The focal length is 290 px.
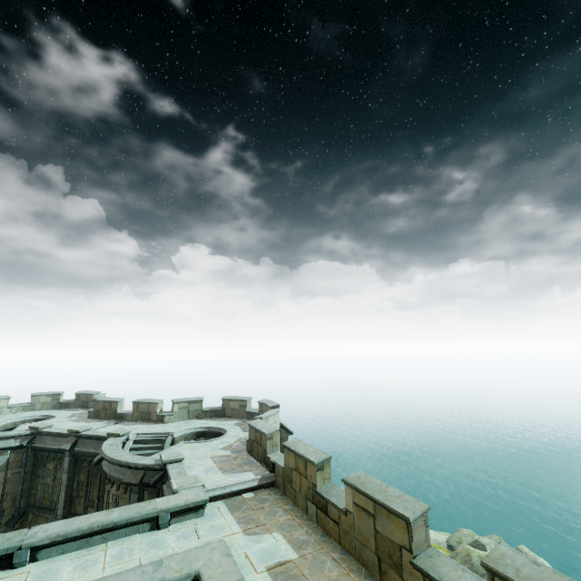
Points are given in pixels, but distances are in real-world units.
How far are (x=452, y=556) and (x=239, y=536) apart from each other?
17265mm

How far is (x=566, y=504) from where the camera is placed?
193 feet

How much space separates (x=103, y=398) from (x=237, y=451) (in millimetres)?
14414

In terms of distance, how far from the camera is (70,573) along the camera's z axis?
7.26 m

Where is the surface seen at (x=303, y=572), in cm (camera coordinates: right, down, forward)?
(33, 696, 718)

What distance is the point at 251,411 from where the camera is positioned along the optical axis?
70.6ft

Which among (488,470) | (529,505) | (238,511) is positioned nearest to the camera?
(238,511)

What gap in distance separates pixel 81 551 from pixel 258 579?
5.14 meters

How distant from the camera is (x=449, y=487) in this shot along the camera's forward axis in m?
60.8

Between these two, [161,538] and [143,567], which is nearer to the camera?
[143,567]

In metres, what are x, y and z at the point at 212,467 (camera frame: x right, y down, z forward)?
(-3.45, 7.85, 12.92)

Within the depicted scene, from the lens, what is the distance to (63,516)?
1705 centimetres

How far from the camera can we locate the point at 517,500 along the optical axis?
194 ft

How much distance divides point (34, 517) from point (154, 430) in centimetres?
867

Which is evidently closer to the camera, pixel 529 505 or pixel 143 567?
pixel 143 567

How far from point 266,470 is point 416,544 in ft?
24.9

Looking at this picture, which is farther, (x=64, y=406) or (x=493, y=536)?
(x=64, y=406)

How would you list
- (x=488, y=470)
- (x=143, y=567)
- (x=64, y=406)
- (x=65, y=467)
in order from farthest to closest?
(x=488, y=470)
(x=64, y=406)
(x=65, y=467)
(x=143, y=567)

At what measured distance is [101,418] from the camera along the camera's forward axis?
73.2 feet

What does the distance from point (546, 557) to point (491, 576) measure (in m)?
52.7

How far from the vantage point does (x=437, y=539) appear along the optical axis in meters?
23.9

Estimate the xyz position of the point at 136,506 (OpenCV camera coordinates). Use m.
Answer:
(-4.91, 6.88, 9.27)

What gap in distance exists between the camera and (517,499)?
59.5 metres
